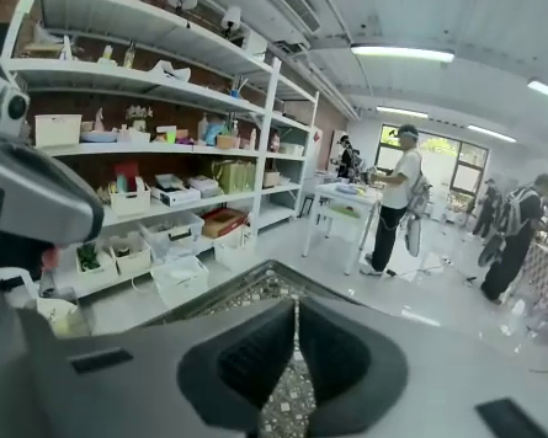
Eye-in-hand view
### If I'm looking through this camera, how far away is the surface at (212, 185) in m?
1.58 m

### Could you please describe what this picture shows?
A gripper's view of a bright room with white shelves full of bins and assorted items on the left, and several people standing near tables and windows on the right.

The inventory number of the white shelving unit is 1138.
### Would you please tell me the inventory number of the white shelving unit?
The inventory number of the white shelving unit is 1138.

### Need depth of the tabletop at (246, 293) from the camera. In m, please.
0.56 m

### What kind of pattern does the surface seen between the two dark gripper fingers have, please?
A speckled, mottled pattern

